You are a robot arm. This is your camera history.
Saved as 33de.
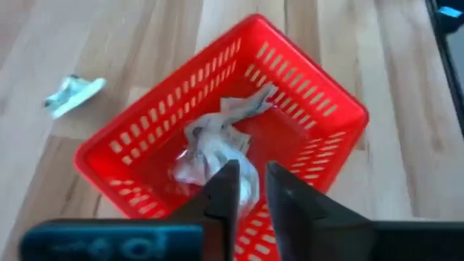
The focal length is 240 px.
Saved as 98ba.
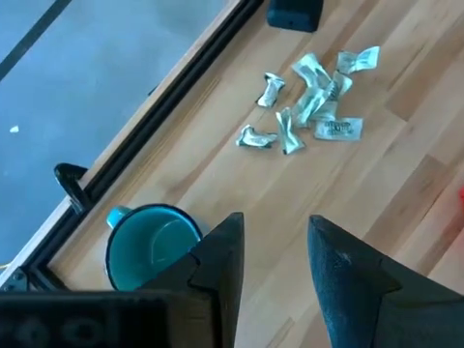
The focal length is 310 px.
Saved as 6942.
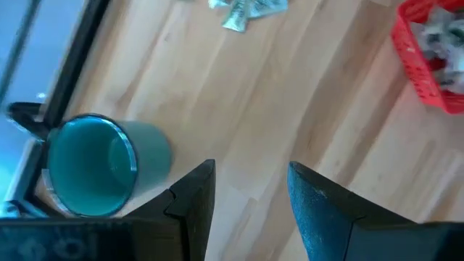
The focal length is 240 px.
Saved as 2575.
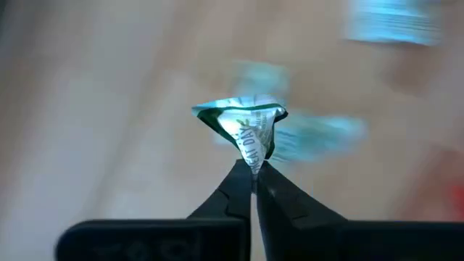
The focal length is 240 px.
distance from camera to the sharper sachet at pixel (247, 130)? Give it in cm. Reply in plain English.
Looks like 10.5cm.
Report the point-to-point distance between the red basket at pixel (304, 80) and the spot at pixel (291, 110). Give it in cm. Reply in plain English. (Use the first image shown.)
They're about 3.4cm apart.
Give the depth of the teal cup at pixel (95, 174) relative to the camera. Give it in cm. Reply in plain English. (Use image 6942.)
Roughly 30.4cm.
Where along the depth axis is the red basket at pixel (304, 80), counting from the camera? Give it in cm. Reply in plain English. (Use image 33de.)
18.2cm or so.
